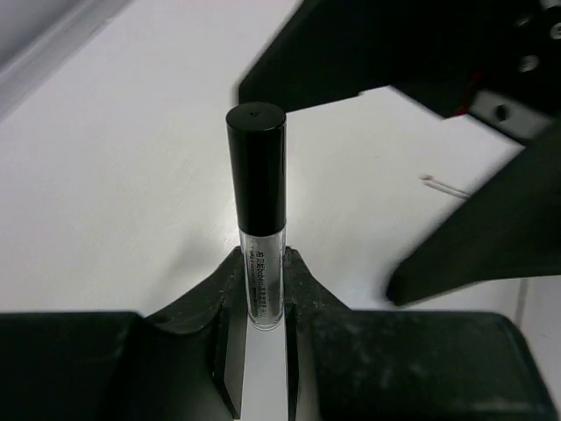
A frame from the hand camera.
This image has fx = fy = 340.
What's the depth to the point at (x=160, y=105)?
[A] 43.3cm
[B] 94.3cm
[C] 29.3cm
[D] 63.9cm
A
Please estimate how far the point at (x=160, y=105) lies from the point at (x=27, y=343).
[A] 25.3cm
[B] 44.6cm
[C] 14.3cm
B
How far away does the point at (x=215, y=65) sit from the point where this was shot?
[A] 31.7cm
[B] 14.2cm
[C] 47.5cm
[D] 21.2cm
C
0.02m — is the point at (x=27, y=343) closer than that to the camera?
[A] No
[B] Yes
A
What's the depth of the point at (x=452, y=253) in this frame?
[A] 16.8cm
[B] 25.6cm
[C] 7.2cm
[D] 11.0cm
C
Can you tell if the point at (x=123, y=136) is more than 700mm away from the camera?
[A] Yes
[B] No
B
